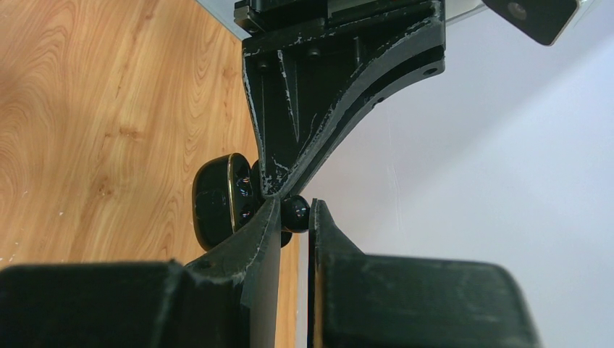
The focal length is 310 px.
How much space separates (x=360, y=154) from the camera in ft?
2.338

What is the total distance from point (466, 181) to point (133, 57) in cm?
59.7

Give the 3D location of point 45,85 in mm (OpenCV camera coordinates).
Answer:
(-311, -104, 371)

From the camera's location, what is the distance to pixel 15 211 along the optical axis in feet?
1.067

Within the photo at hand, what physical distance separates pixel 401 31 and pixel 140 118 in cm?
43.6

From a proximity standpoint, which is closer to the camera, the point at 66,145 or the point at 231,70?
the point at 66,145

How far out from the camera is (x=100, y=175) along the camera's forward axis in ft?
1.314

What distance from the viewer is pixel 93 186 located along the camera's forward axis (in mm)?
391

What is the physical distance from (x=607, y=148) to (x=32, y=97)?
31.01 inches

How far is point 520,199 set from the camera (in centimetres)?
50.7

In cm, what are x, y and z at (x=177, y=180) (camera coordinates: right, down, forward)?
(-20.2, 1.4, 49.3)

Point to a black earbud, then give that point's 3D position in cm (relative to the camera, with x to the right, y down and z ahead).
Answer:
(295, 212), at (-0.4, 1.9, 14.4)

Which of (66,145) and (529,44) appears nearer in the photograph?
(66,145)

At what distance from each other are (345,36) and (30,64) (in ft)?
1.350

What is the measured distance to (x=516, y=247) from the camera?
48.6 centimetres

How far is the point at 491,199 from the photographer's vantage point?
0.530m

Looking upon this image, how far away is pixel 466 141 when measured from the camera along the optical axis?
588 millimetres

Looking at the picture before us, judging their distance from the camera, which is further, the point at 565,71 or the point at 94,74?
the point at 565,71
